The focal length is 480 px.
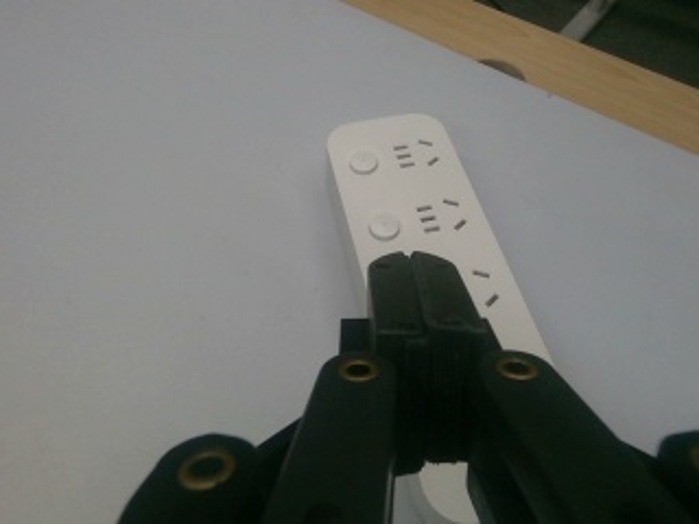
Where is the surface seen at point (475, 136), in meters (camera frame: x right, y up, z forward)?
(0.080, 0.080, 0.299)

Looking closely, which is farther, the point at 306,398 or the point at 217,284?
the point at 217,284

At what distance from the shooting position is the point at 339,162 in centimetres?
24.6

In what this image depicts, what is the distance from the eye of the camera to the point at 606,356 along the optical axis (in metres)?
0.227

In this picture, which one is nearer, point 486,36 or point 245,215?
point 245,215

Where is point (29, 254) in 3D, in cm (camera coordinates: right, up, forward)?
(-17.1, 0.4, 25.4)

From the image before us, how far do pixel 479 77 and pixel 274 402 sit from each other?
0.256 m

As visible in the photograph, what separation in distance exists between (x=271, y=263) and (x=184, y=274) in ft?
0.149

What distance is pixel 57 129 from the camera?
301mm

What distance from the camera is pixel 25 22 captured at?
357mm

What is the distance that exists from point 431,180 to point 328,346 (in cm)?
9.7

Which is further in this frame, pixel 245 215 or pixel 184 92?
pixel 184 92

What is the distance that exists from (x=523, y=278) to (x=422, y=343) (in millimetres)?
190

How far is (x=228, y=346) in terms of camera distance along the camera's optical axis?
0.750ft

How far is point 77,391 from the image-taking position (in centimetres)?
21.6

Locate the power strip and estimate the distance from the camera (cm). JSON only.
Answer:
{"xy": [389, 186], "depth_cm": 23.7}

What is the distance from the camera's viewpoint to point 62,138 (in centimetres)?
29.7

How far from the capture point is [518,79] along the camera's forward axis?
0.327m
